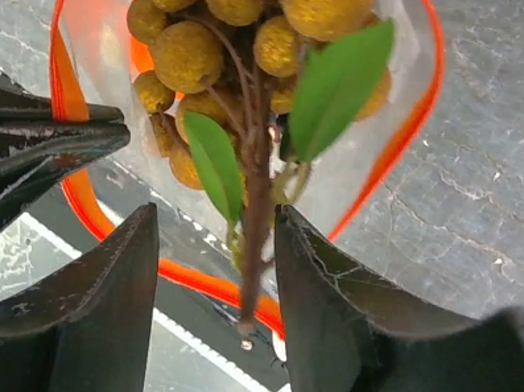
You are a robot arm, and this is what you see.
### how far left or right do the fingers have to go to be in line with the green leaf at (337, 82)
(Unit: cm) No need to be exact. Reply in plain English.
The side offset from the fingertips to the green leaf at (337, 82) works out to 4cm to the right.

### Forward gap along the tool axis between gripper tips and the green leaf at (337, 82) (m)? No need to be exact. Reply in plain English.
The gripper's remaining advance to be level with the green leaf at (337, 82) is 0.03m.

